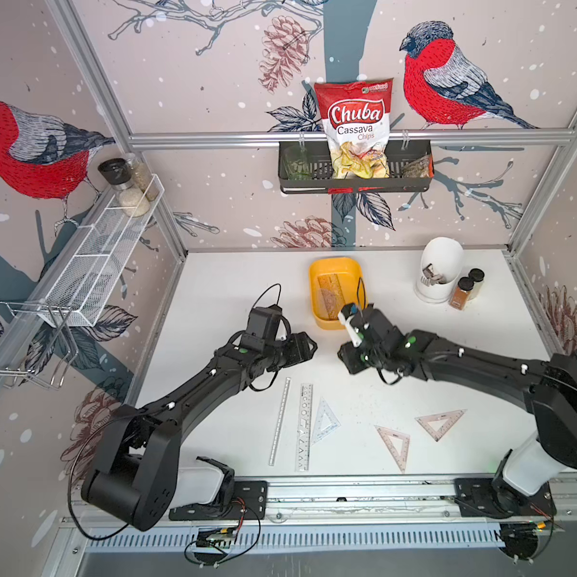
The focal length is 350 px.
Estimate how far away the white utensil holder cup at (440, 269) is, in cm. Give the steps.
True size ≈ 19.9 cm
Edge pixels: (435, 302), (445, 236)
Size in pixels = √((445 − 435)² + (302 − 236)²) = 67 px
Depth = focal length × true size ÷ size in pixels = 350 × 19.9 ÷ 67 = 104.0 cm
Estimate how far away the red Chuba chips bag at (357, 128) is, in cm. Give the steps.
True size ≈ 16.0 cm
Edge pixels: (324, 128), (390, 128)
Size in pixels = 390 − 324 = 66 px
Depth = focal length × true size ÷ size in pixels = 350 × 16.0 ÷ 66 = 84.8 cm
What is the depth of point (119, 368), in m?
0.924
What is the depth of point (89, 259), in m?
0.767
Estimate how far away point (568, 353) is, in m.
1.006
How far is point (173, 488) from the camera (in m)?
0.457
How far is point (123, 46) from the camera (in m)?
0.789
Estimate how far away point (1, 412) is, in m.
0.634
